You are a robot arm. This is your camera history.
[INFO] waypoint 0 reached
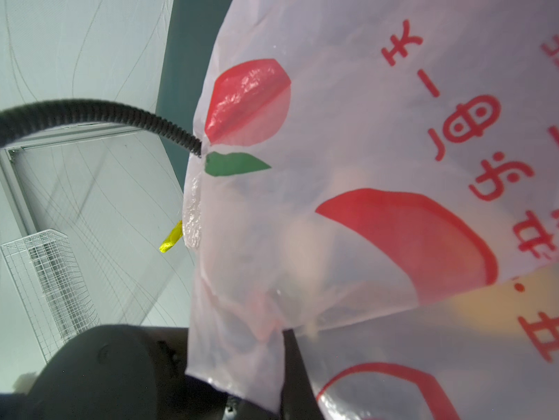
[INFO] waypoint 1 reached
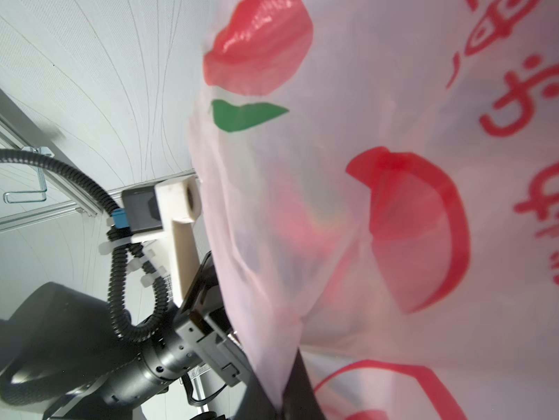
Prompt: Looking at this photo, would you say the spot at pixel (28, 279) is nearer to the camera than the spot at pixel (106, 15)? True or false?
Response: false

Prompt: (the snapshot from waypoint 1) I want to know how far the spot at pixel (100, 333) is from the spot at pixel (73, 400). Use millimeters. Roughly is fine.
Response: In the real scene, the spot at pixel (100, 333) and the spot at pixel (73, 400) are separated by 60 millimeters, point to point.

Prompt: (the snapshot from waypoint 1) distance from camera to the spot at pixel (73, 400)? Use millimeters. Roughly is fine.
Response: Judging by eye, the spot at pixel (73, 400) is 183 millimeters from the camera.

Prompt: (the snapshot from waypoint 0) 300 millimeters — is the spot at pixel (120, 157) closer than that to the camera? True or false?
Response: false

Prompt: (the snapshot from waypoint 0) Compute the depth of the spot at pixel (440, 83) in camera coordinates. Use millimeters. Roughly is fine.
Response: From the lens, the spot at pixel (440, 83) is about 91 millimeters away.

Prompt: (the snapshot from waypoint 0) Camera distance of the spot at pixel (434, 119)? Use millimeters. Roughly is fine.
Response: Looking through the camera, the spot at pixel (434, 119) is about 93 millimeters away.

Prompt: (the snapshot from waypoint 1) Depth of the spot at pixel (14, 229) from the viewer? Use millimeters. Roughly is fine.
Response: The spot at pixel (14, 229) lies at roughly 742 millimeters from the camera.

